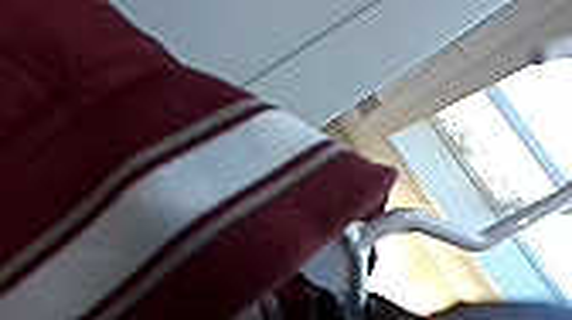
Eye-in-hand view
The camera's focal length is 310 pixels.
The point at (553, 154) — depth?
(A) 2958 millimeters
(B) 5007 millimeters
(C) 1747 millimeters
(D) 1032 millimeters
C
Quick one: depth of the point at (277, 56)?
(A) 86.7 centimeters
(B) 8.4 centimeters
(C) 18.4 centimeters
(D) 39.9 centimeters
D
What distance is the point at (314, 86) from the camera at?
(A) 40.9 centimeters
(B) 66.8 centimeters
A
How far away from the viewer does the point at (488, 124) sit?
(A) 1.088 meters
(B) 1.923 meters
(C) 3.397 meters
B
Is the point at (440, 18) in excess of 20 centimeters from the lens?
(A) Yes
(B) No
A
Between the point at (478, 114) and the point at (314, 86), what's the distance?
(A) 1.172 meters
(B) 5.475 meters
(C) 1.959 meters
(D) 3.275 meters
C
